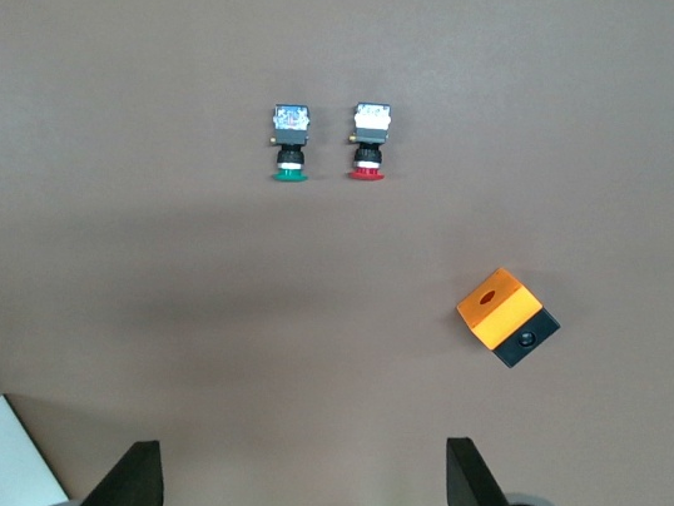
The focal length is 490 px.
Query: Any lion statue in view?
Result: no
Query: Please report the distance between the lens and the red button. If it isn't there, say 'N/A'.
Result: 52 cm
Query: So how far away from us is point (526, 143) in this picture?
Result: 54 cm
